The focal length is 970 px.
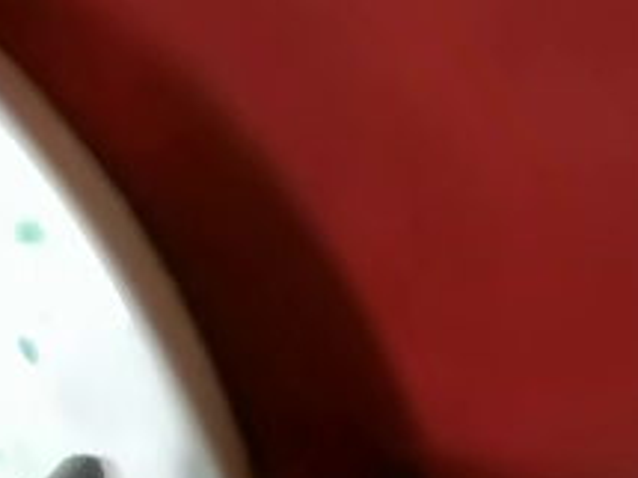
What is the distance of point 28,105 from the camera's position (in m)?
0.097

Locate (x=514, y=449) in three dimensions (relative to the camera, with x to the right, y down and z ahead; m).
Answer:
(0.019, 0.020, 0.099)

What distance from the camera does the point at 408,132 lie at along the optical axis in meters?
0.092

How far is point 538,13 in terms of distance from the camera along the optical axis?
8.6 cm

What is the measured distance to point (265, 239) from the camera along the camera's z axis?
0.327ft

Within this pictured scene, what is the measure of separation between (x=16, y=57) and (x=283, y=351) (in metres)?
0.043

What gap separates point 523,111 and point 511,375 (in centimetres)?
2.6

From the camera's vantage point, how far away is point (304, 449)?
0.338 feet

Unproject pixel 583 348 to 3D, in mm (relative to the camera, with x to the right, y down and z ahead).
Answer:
(25, 10, 94)

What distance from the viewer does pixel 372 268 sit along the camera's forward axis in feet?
0.320

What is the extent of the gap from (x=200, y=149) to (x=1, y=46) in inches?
1.00

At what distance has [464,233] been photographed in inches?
3.69

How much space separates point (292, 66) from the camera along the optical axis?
94 millimetres

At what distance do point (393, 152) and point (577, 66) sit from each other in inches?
0.73

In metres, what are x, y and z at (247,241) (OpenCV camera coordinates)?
(-0.008, 0.000, 0.100)

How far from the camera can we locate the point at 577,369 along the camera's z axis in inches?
3.72

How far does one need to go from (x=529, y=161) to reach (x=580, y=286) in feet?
0.041
